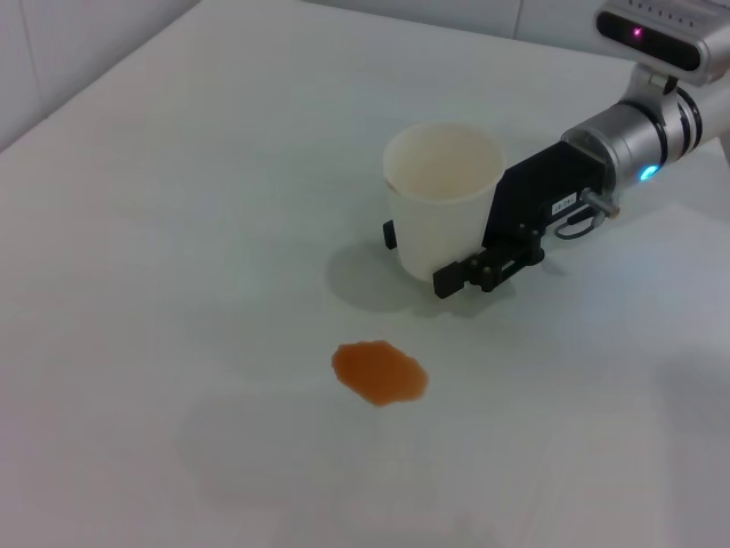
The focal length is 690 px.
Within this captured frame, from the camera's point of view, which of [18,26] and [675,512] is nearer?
[675,512]

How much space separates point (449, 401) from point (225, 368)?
131mm

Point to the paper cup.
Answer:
(443, 200)

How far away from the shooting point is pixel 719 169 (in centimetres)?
65.4

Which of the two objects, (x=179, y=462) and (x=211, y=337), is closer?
(x=179, y=462)

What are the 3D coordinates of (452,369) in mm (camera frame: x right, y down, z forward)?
(57, 56, 419)

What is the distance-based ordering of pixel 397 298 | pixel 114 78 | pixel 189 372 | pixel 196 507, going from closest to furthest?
pixel 196 507 < pixel 189 372 < pixel 397 298 < pixel 114 78

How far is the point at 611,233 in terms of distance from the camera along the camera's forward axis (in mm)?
551

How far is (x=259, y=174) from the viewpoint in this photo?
0.56 m

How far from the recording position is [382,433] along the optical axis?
378 mm

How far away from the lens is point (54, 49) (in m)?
0.60

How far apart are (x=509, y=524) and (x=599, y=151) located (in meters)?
0.25

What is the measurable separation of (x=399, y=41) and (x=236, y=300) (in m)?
0.49

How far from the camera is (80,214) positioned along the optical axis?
1.636 feet

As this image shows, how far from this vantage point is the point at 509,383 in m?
0.42

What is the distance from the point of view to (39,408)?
0.37m

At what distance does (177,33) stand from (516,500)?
625 mm

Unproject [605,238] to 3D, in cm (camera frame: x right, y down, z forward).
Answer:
(19.3, -3.0, 54.6)
